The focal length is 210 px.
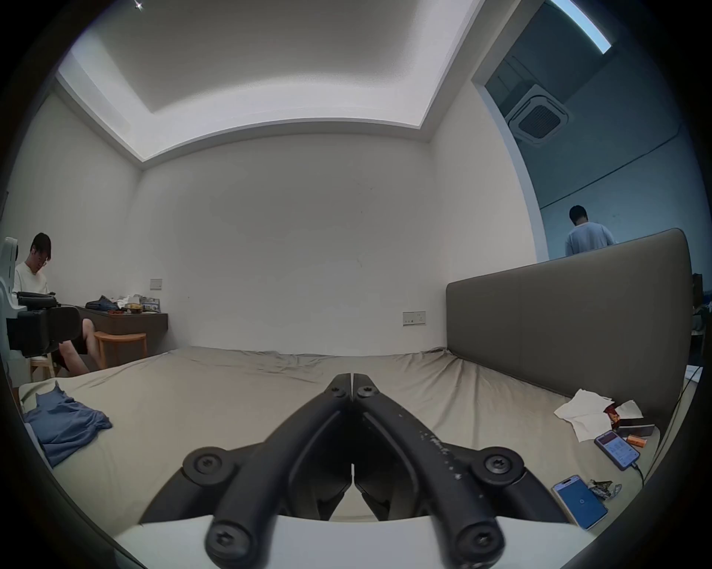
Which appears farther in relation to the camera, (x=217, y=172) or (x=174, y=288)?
(x=217, y=172)

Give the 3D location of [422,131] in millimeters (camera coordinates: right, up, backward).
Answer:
(595, 1387, -1510)

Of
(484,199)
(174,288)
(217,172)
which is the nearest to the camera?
(484,199)

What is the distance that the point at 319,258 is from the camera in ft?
4.763

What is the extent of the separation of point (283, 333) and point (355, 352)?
0.518 metres

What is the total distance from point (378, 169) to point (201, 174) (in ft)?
5.373

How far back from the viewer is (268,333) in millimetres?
1374

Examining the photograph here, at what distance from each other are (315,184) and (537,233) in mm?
1494

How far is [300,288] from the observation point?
1.422 meters

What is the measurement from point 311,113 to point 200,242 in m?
1.515

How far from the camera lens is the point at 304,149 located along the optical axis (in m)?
1.535

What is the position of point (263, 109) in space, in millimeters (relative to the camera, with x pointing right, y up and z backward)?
(-910, 1722, -1458)

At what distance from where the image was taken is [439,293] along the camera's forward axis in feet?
4.886

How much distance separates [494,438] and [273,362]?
1138 millimetres

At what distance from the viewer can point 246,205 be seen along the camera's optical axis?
1.447 metres

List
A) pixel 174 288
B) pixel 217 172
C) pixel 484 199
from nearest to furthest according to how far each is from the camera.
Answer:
pixel 484 199 → pixel 174 288 → pixel 217 172

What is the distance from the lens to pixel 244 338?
53.35 inches

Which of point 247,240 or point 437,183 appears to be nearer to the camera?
point 247,240

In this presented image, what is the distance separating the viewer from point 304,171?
1509 mm

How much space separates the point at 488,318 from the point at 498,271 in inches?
10.00

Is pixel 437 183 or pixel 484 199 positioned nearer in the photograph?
pixel 484 199

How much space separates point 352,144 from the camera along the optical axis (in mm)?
1571

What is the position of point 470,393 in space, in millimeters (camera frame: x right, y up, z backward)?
(437, -417, -664)
